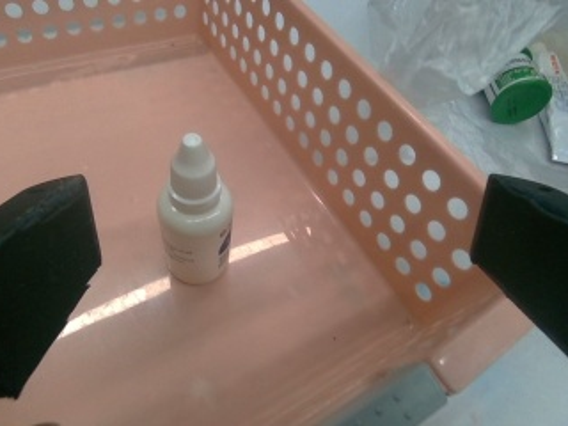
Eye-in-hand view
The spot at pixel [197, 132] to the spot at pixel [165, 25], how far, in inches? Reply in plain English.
Straight-line distance, the spot at pixel [197, 132] to the spot at pixel [165, 25]: 4.0 inches.
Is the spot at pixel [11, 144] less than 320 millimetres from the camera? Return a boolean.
true
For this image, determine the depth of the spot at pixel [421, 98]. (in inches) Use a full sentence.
The camera is separated from the spot at pixel [421, 98] by 11.6 inches.
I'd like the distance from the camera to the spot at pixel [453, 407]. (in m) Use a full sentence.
The camera is separated from the spot at pixel [453, 407] by 0.177 metres.
